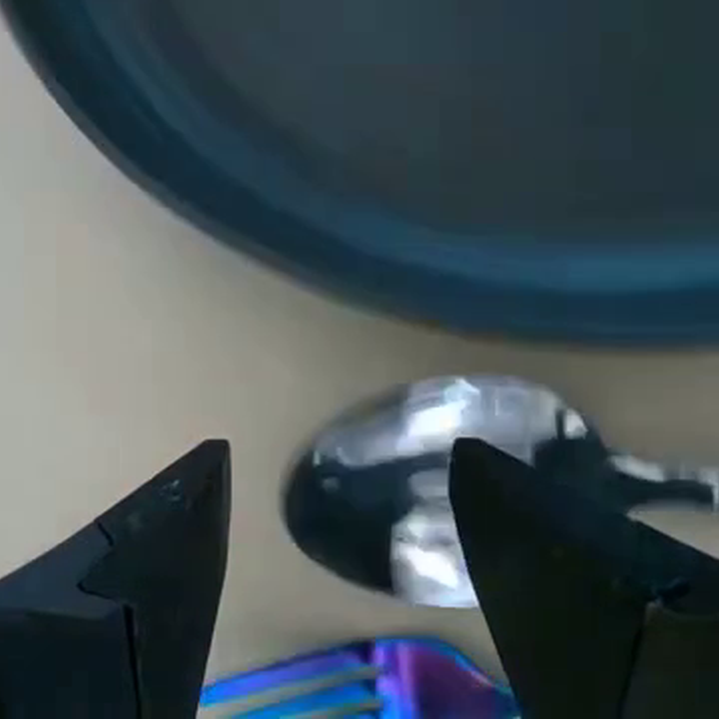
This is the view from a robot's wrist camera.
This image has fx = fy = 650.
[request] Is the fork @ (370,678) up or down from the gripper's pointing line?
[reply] down
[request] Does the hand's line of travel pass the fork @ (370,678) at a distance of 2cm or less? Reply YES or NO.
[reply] NO
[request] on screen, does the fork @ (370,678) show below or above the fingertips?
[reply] below
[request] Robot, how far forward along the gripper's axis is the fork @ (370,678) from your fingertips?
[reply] 0.6cm
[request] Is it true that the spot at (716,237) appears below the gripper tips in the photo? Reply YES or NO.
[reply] NO
